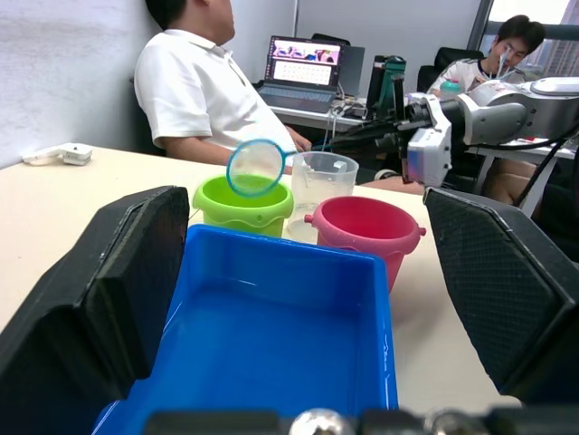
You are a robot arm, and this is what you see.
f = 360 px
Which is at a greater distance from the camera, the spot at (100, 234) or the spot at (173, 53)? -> The spot at (173, 53).
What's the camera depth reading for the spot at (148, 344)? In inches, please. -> 2.8 in.
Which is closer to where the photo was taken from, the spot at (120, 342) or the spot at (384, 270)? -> The spot at (120, 342).
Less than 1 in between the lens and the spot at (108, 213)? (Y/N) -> N.
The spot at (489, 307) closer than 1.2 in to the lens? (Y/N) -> N.
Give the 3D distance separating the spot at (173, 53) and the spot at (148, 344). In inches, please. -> 37.8 in.
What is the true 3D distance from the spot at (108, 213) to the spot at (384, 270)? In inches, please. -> 10.4 in.
